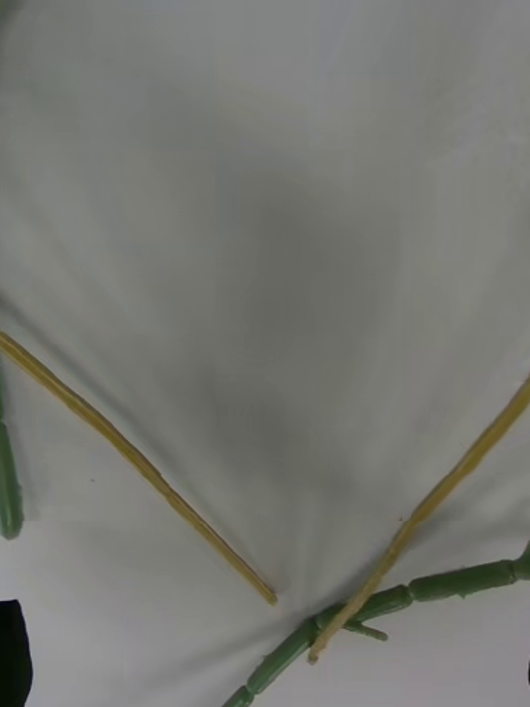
estimated 3D distance, the surface at (x=397, y=575) to the surface at (x=125, y=585)	8 centimeters.
the surface at (x=125, y=585) distance from lens	16 centimeters.
depth to the surface at (x=397, y=575)	16 centimeters.
the surface at (x=109, y=450) camera depth	13 centimeters.
the surface at (x=487, y=18) camera distance	8 centimeters.
the surface at (x=331, y=22) depth value	8 centimeters.
depth of the surface at (x=410, y=439)	13 centimeters.
lens-to-surface at (x=259, y=251) distance	10 centimeters.
